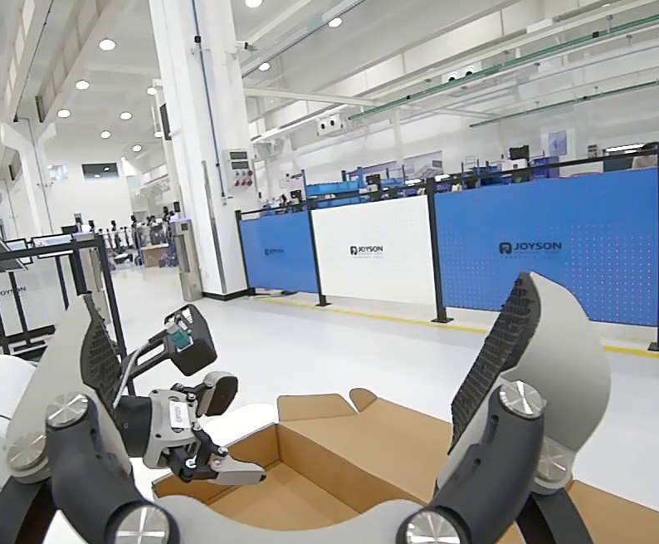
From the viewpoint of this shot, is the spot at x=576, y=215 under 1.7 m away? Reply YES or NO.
NO.
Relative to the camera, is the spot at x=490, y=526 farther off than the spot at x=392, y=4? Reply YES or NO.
NO.
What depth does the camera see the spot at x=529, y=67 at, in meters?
4.99
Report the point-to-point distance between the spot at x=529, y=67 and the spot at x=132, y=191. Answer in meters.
5.52
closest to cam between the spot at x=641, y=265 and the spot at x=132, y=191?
spot at x=641, y=265
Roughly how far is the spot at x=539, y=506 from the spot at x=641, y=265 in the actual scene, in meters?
2.96
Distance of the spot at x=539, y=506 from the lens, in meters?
0.08
